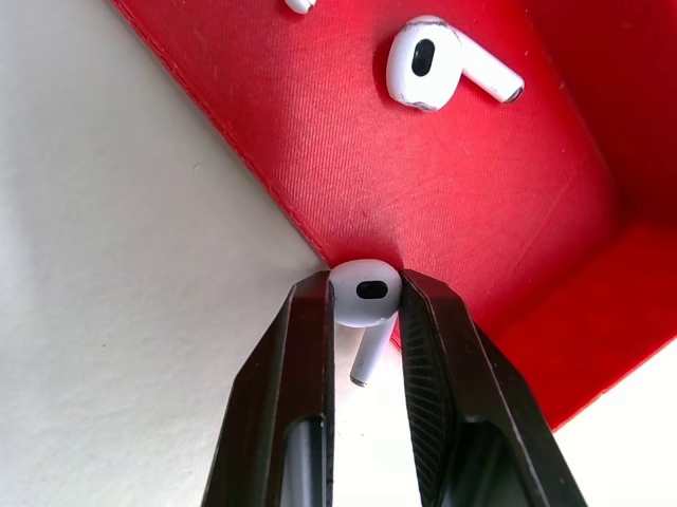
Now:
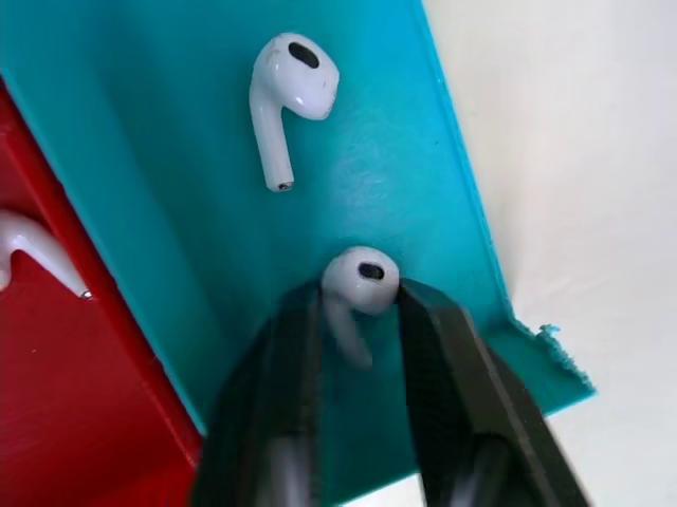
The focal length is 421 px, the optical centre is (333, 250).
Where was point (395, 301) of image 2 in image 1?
on the gripper
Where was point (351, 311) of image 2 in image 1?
moved
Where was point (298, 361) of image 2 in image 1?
on the gripper
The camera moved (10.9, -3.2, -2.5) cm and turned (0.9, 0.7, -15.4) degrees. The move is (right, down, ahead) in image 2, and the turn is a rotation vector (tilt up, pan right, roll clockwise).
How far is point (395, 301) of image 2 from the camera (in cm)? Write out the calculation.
Same point in image 1: it moves with the camera, so can't triangulate
Depth ≈ 9.2 cm
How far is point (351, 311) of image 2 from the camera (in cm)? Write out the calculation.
Same point in image 1: it moved, so can't triangulate
Depth ≈ 9.4 cm
